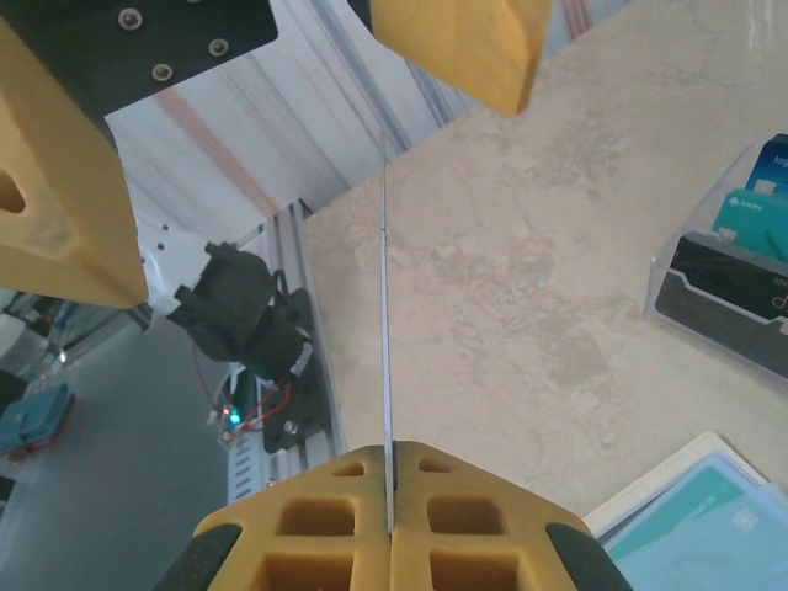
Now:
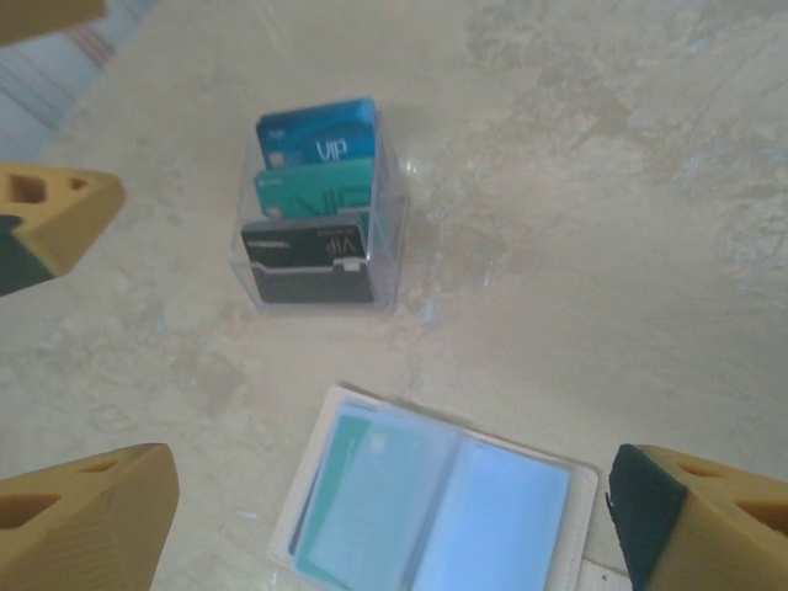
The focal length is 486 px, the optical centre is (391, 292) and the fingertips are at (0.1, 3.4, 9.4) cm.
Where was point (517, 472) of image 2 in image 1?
out of view
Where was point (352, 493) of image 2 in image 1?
[687, 545]
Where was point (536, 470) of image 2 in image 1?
out of view
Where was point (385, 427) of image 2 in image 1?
[762, 510]
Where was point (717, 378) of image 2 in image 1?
out of view
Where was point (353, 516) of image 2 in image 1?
[678, 566]
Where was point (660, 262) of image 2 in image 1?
out of view
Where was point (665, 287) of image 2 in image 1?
out of view
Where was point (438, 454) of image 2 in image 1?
out of view
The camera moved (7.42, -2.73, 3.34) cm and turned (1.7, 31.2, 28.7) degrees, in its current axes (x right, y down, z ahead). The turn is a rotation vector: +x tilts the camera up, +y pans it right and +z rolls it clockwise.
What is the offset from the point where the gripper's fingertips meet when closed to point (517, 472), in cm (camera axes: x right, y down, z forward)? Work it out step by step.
Same point in image 1: out of view, so can't triangulate
Depth by eye ≈ 25.1 cm
Right of the camera = (x − centre x) × depth / focal length = (517 − 391) × 25.1 / 486 = 6.5 cm
Down from the camera = (y − centre y) × depth / focal length = (472 − 292) × 25.1 / 486 = 9.3 cm
From the fingertips = (right, down, depth) − fingertips = (6.5, 9.3, 25.1) − (0.1, 3.4, 9.4) = (6.4, 5.9, 15.7) cm
Between the fingers? no
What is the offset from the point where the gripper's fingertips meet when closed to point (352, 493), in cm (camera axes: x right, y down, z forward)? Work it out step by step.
Same point in image 1: (687, 545)
Lens distortion: small
With the camera's turn undone = (687, 545) rotated by (-1.7, -31.2, -28.7) degrees = (472, 428)
Shift in x = 472 − 352 = 120 px
Pixels from centre = 472 − 391 = 81 px
Depth = (focal length × move right − pixels from centre × move ahead) / shift = (486 × 7.42 − 81 × 3.34) / 120 = (3606.12 − 270.54) / 120 = 3335.58 / 120 = 27.8 cm
Right of the camera = (x − centre x) × depth / focal length = (352 − 391) × 27.8 / 486 = -2.2 cm
Down from the camera = (y − centre y) × depth / focal length = (493 − 292) × 27.8 / 486 = 11.5 cm
From the fingertips = (right, down, depth) − fingertips = (-2.2, 11.5, 27.8) − (0.1, 3.4, 9.4) = (-2.3, 8.1, 18.4) cm
Between the fingers? no
